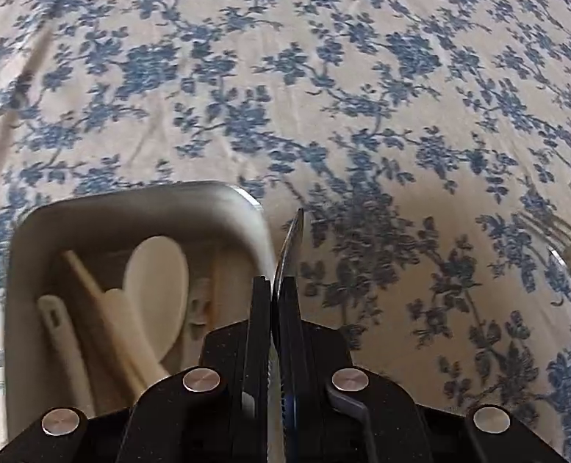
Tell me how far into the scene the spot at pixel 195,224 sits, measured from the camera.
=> around 23.2 centimetres
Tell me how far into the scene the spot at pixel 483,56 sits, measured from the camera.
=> around 38.4 centimetres
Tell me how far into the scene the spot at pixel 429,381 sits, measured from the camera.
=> around 22.2 centimetres
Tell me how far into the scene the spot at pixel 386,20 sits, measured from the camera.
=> around 39.8 centimetres
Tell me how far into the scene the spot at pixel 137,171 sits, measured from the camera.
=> around 27.7 centimetres
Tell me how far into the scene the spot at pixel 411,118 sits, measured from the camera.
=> around 32.4 centimetres
